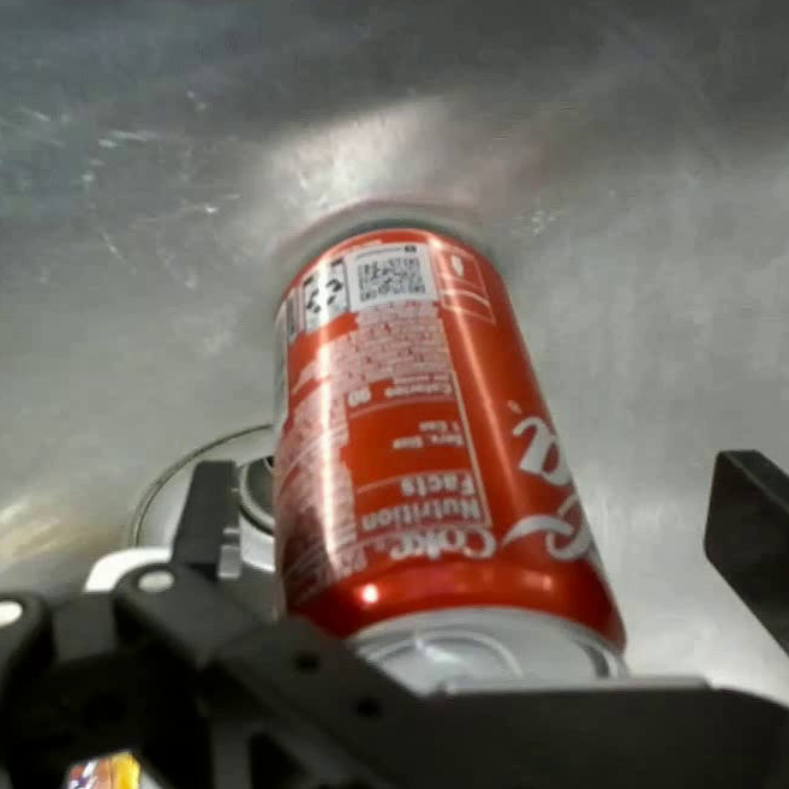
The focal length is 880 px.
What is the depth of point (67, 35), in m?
0.154
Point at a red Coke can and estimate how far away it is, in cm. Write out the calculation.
Location: (396, 424)
Opposite edges: (274, 529), (555, 431)
Size in the image = √((555 − 274)² + (529 − 431)²) = 298 px
Physical size ≈ 5.2 cm
Depth = focal length × physical size / size in the image = 880 × 5.2 / 298 = 15.4 cm
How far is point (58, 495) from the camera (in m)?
0.233
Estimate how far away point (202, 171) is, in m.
0.175
